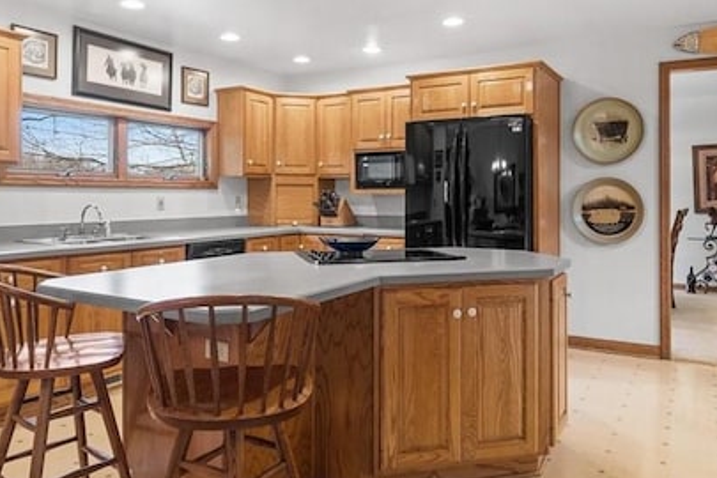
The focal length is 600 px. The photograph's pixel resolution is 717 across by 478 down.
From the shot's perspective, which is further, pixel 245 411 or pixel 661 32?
pixel 661 32

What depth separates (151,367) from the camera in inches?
64.2

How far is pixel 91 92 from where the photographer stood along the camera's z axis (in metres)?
4.21

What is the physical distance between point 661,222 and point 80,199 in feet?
13.7

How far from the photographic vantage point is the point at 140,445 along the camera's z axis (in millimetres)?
2329

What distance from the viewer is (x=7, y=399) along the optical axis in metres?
3.20

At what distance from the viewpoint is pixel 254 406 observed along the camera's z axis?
1668 mm

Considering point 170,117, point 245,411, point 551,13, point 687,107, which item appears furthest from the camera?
point 687,107

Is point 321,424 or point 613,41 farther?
point 613,41

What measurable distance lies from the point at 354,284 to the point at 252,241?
114 inches

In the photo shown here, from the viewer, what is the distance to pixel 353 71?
577 cm

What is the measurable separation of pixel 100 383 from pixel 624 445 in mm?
2366

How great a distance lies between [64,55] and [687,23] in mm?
4399

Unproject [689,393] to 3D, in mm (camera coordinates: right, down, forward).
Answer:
(1994, 923, 3765)

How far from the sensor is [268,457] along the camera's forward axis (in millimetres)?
2254

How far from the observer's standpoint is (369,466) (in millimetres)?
2431

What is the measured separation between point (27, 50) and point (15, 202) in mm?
988

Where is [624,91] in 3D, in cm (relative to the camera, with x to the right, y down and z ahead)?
(200, -112, 452)

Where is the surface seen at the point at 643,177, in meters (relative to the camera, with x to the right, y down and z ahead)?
(2.12, -0.46, 4.51)

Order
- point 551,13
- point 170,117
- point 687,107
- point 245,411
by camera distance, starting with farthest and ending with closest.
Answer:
1. point 687,107
2. point 170,117
3. point 551,13
4. point 245,411

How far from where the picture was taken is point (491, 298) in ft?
8.04

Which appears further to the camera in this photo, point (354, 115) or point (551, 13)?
point (354, 115)

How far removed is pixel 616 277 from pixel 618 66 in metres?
1.60
